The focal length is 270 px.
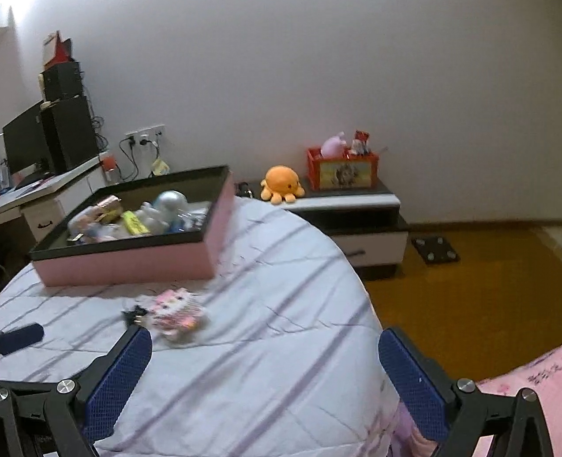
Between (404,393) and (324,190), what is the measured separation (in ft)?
4.001

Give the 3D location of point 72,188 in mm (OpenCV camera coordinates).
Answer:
(-957, -211, 982)

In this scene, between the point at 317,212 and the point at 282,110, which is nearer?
the point at 317,212

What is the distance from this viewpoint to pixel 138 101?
1.199 meters

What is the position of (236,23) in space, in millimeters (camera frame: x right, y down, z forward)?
(-196, -1019, 1046)

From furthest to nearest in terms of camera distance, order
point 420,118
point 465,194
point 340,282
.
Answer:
point 465,194
point 420,118
point 340,282

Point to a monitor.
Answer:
(26,143)

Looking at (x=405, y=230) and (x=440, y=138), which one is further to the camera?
(x=440, y=138)

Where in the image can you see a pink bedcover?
(556,399)

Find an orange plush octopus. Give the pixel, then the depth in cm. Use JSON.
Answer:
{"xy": [282, 183], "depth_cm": 115.7}

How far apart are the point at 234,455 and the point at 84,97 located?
1.621m

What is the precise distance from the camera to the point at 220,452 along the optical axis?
0.397 feet

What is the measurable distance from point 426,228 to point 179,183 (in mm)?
1628

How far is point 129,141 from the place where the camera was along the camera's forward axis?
1.288 m

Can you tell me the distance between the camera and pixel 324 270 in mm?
274

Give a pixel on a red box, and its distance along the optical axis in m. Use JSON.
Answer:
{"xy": [342, 168], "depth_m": 1.218}

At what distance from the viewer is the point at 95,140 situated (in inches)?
46.70

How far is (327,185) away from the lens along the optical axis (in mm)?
1258

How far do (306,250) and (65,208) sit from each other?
45.90 inches

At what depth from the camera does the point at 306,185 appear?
51.94 inches

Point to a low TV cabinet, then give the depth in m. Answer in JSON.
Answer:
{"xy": [353, 214], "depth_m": 1.168}

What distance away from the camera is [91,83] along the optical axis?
1.099m
